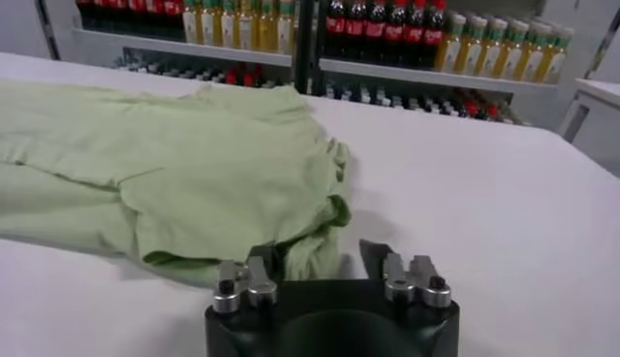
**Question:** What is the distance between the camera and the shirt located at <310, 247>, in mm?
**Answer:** around 247 mm

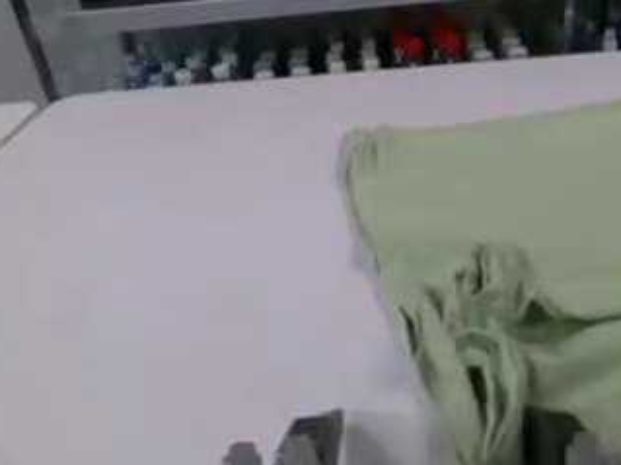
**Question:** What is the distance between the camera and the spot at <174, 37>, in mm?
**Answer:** around 1515 mm

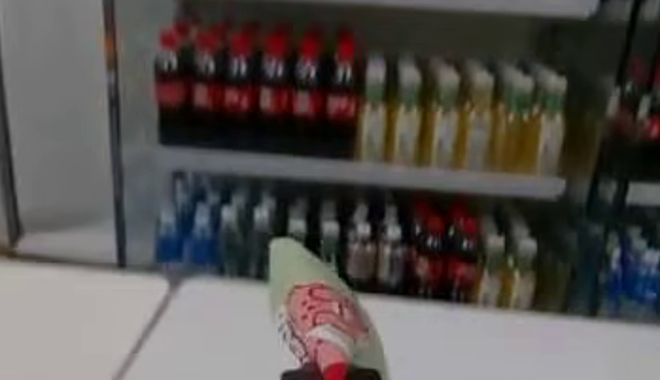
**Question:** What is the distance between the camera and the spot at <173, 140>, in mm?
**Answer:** around 1346 mm

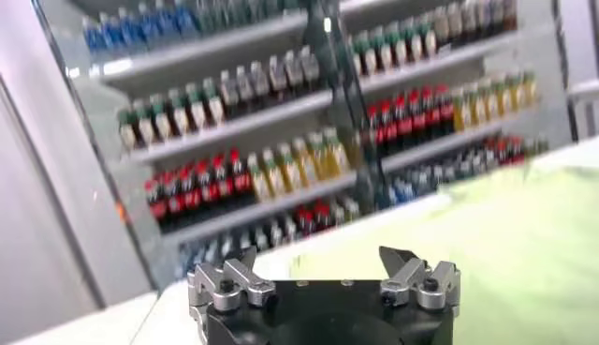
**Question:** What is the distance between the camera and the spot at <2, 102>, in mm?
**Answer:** around 1205 mm

